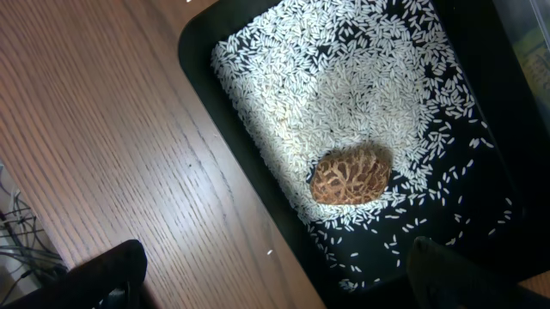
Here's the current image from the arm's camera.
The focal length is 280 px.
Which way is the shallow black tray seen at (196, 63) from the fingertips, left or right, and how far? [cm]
6.3 centimetres to the left

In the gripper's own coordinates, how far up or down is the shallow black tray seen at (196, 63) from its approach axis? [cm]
4.0 centimetres up

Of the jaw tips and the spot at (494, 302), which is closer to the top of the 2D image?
the jaw tips

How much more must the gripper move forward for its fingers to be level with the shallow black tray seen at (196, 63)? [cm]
about 15.6 centimetres

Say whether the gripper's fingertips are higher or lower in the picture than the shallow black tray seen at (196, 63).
lower

